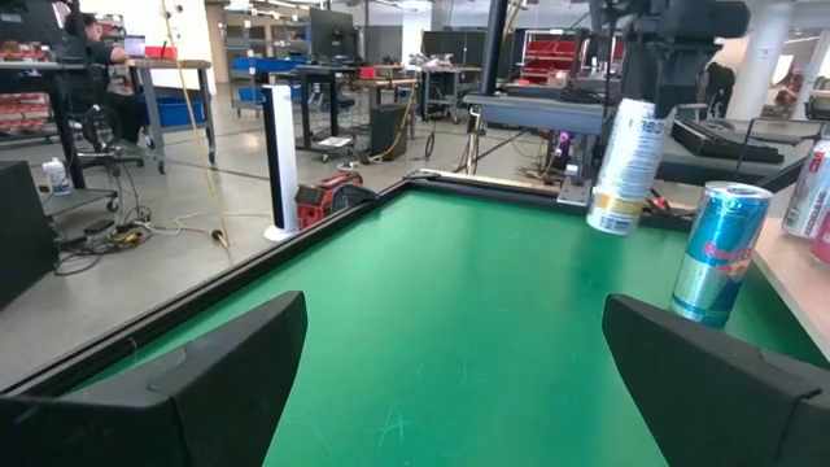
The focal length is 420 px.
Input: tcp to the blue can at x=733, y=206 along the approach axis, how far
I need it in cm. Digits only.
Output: 25.9
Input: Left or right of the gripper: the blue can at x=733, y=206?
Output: right
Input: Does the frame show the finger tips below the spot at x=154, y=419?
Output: no
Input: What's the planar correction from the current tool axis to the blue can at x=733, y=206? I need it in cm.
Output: 26.7 right, 4.5 down
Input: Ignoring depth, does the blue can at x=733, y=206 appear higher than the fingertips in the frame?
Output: yes
